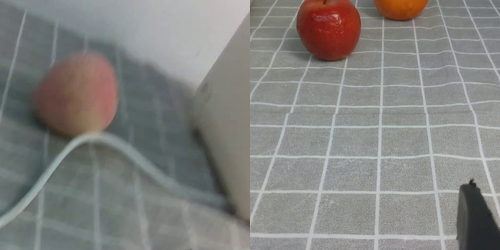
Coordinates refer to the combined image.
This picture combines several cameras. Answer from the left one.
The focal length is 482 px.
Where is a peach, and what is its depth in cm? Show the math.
Location: (76, 94)
Opposite edges: (33, 103), (118, 86)
Size in the image = sqrt((118 - 33)^2 + (103 - 86)^2) = 87 px
Actual size: about 8.1 cm
Depth = focal length * actual size / size in the image = 482 * 8.1 / 87 = 44.9 cm
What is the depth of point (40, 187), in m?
0.385
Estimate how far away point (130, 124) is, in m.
0.544
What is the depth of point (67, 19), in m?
0.730
